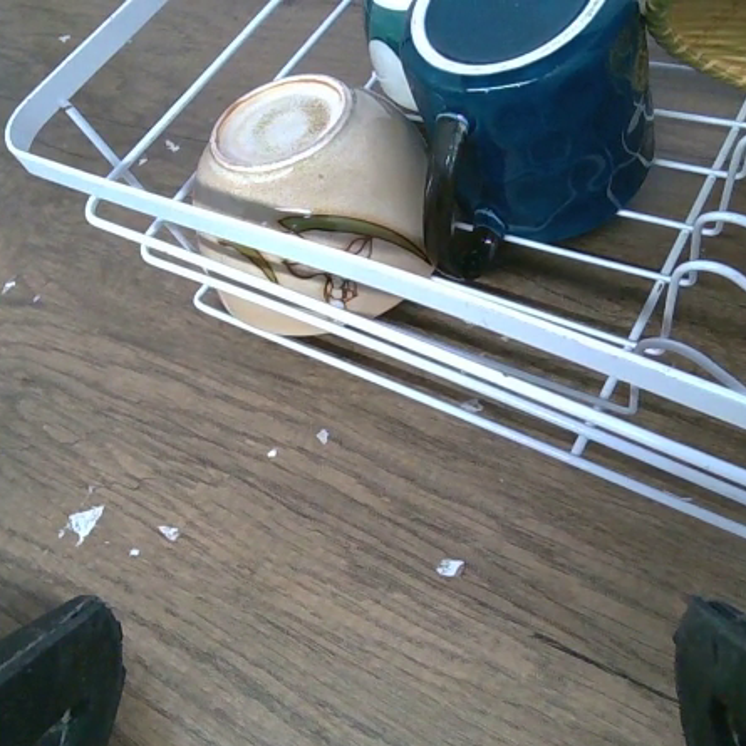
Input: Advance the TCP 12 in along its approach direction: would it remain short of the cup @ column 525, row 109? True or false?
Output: false
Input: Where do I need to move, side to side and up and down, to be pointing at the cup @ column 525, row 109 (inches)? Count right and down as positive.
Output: 1.7, -2.7
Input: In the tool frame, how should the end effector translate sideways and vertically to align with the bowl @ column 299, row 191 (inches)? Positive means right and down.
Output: -1.5, -1.5
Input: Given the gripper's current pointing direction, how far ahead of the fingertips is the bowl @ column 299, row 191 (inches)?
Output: 7.2
